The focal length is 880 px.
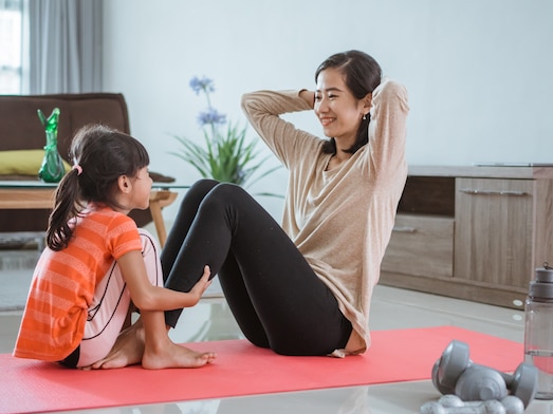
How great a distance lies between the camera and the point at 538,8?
148 inches

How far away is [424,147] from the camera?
4.39m

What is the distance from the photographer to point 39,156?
499 centimetres

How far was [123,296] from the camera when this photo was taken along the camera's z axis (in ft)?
6.45

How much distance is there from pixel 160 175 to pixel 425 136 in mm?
1438

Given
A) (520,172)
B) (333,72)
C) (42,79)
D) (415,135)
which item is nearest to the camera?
(333,72)

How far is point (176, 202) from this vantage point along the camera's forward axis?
708 cm

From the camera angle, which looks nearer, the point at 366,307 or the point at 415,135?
the point at 366,307

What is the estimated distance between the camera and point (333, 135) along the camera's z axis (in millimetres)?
2177

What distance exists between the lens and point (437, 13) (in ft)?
14.1

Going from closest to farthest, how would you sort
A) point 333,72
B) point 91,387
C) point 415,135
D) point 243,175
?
1. point 91,387
2. point 333,72
3. point 415,135
4. point 243,175

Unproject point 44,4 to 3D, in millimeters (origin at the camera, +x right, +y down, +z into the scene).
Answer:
(-1996, -1745, 7624)

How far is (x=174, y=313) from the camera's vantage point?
200 cm

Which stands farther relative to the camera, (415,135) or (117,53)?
(117,53)

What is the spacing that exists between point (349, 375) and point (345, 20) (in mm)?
3301

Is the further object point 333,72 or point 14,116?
point 14,116

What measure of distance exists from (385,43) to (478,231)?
1487 millimetres

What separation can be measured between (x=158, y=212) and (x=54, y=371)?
2.01 m

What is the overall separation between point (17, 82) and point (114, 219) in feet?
19.7

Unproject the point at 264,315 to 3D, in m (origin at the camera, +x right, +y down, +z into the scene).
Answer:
(-0.03, 0.25, 2.08)

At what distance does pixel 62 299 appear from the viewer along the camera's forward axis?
189cm

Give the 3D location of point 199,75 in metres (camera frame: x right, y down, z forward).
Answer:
(-0.58, -0.99, 6.64)

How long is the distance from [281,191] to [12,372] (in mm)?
3812
